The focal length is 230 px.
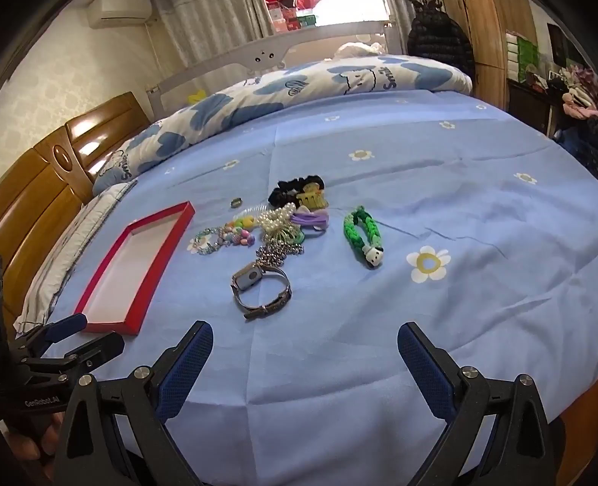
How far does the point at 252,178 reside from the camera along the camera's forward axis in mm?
476

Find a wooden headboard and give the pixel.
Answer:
(41, 179)

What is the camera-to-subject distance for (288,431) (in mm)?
131

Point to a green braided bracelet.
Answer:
[363, 232]

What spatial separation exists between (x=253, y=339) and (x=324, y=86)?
0.971 metres

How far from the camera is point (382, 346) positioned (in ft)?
0.534

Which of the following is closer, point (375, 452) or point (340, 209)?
point (375, 452)

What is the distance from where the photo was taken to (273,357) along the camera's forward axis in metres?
0.181

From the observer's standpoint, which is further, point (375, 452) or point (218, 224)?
point (218, 224)

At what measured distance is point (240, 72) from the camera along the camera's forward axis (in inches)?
52.21

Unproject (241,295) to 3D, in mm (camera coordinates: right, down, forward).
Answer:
(-64, 58, 250)

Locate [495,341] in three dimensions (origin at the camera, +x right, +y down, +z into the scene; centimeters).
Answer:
(16.5, 7.9, 13.0)

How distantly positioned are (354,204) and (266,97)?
2.563ft

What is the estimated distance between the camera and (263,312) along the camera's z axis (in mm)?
221

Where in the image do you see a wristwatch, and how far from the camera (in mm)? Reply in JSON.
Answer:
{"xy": [261, 291], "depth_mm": 248}

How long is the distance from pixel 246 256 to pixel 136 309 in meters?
0.173

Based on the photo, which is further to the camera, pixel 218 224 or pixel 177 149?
pixel 177 149

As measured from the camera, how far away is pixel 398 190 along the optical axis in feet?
1.055

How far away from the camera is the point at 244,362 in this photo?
0.184 meters

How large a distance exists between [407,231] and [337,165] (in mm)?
225
